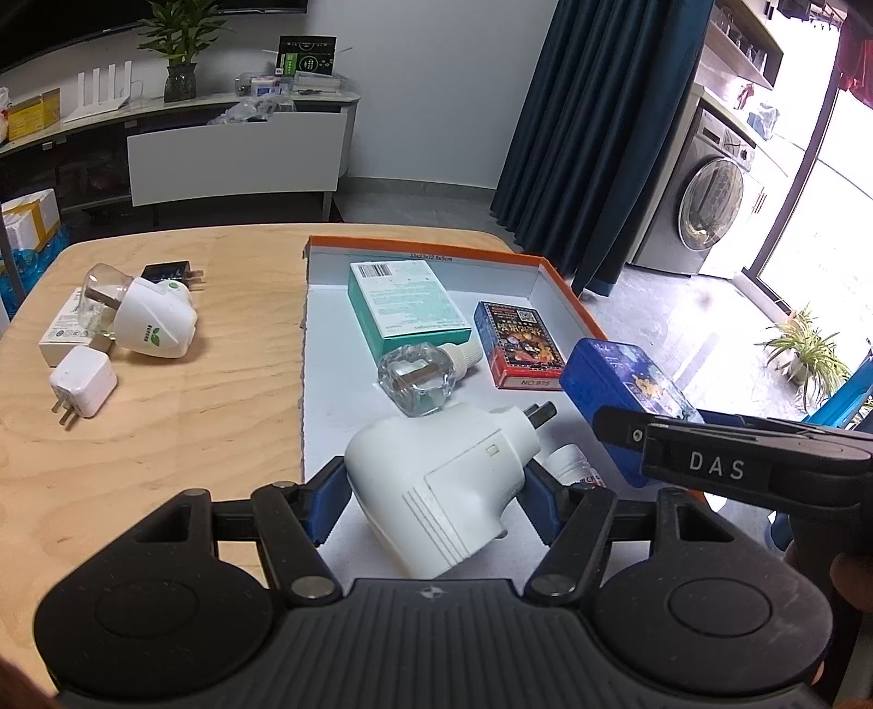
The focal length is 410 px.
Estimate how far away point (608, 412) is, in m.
0.177
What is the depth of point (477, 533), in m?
0.113
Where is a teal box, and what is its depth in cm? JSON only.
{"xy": [406, 305], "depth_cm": 29.6}
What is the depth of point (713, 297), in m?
1.690
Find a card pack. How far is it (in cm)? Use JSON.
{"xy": [519, 343], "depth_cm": 31.2}
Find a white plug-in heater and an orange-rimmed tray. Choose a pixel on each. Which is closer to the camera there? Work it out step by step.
White plug-in heater: pixel (448, 491), depth ≈ 11.6 cm
Orange-rimmed tray: pixel (567, 294), depth ≈ 34.6 cm
Compare the depths: 11.6 < 34.6
Answer: white plug-in heater
